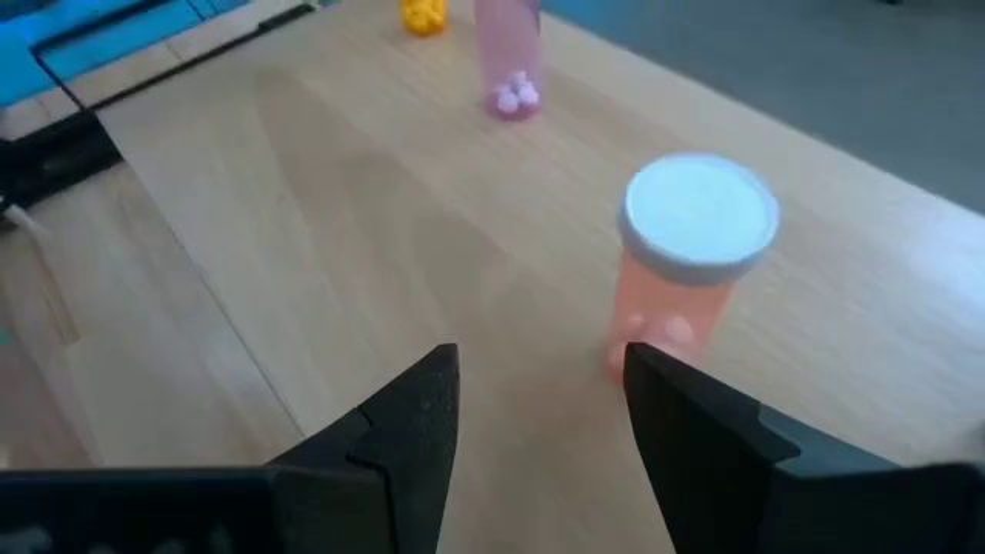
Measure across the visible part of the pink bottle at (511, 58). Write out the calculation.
True span ≈ 2.3 cm
Edges: (481, 60), (541, 58)
Span in pixels = sqrt((541 - 481)^2 + (60 - 58)^2) = 60 px
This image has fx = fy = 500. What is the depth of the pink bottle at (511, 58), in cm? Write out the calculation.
Distance from the camera = focal length * true span / span in pixels = 500 * 2.3 / 60 = 19.2 cm
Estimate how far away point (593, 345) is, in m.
0.14
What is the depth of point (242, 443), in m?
0.28
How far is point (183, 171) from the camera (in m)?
0.20
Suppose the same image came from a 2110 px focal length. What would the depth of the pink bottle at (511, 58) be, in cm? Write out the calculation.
Distance from the camera = focal length * true span / span in pixels = 2110 * 2.3 / 60 = 80.9 cm
